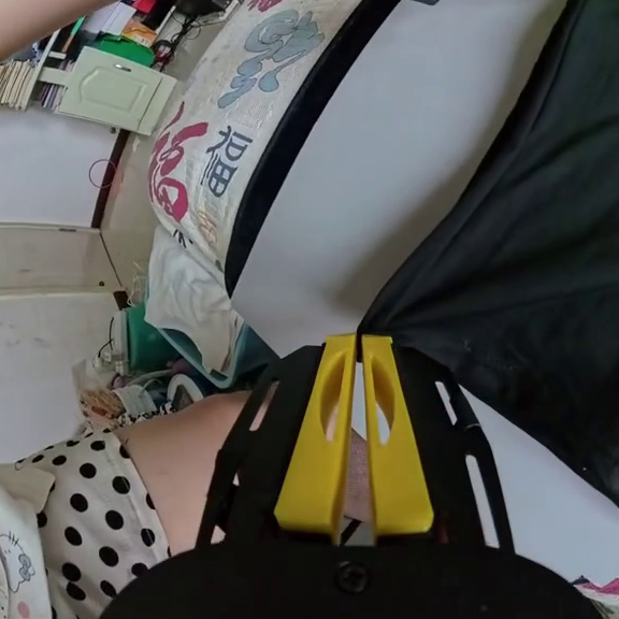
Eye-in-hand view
The surface at (264,469) lies at a distance from the surface at (522,428) of about 20 cm.
Seen from the camera, the surface at (484,405) lies at a depth of 19 cm.
Checking the surface at (274,101) against the surface at (523,198), the one with less depth is the surface at (523,198).
The picture puts the surface at (418,129) at a depth of 22 cm.
From where the picture was taken, the surface at (507,288) is about 17 cm away.
The 3D distance between the surface at (484,405) and the surface at (507,288) comes to 9 cm.
